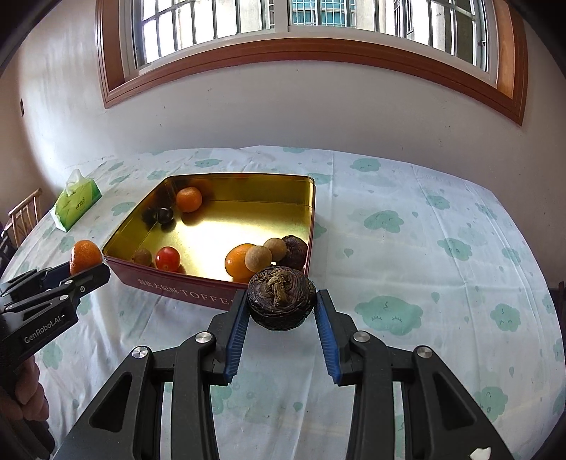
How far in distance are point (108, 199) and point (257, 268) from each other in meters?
0.443

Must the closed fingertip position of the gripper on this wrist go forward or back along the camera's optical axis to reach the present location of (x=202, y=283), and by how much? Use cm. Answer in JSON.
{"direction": "forward", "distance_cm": 4.2}

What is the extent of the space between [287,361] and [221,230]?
186 mm

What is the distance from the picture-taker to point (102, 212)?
0.344 meters

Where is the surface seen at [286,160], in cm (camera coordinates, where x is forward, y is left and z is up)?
(42.7, -1.0, 16.5)

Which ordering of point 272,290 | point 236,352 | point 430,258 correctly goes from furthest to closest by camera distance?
point 430,258, point 272,290, point 236,352

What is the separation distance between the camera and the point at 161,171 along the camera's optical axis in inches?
17.44

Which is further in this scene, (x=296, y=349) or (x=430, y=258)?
(x=430, y=258)

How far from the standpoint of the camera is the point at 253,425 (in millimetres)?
122

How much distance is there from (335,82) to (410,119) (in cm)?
21.9

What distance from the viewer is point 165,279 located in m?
0.177

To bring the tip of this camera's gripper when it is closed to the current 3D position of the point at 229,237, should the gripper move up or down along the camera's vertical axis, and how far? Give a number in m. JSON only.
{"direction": "up", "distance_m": 0.040}

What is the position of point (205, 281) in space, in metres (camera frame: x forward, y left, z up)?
(0.166, 0.062, -0.033)

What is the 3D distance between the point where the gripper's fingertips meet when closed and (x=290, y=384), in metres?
0.082

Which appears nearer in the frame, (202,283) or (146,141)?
(202,283)

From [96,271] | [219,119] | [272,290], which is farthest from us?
[219,119]

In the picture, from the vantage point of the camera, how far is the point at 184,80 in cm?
49.6

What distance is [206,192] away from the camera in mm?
324

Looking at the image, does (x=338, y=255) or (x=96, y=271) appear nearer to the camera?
(x=96, y=271)

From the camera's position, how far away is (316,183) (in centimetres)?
36.1

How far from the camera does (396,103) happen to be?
42.3cm

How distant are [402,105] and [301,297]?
577 millimetres

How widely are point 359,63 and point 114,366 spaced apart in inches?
27.73

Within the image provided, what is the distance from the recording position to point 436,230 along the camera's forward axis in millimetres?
268

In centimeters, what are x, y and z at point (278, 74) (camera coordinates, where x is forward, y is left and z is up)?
(45.1, 1.0, 43.6)

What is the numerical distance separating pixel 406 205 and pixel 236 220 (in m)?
0.268

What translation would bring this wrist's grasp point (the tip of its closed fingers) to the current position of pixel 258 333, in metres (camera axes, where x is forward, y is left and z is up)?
(0.053, 0.022, -0.047)
